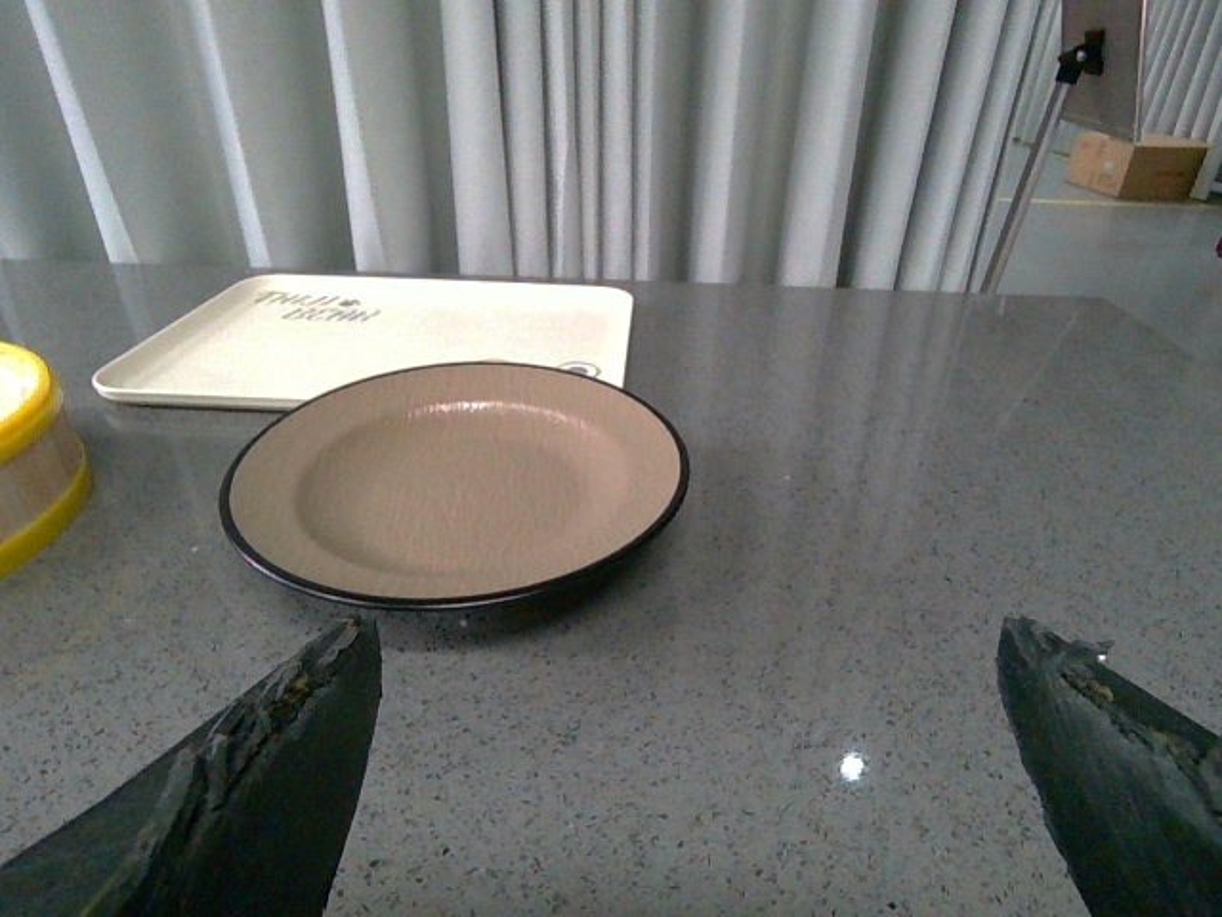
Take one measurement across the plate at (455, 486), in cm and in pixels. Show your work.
True size ≈ 21.1 cm
Edges: (222, 486), (686, 486)
Size in the image = 686 − 222 = 464 px
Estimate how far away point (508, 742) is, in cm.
28.3
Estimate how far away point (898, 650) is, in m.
0.330
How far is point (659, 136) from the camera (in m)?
0.721
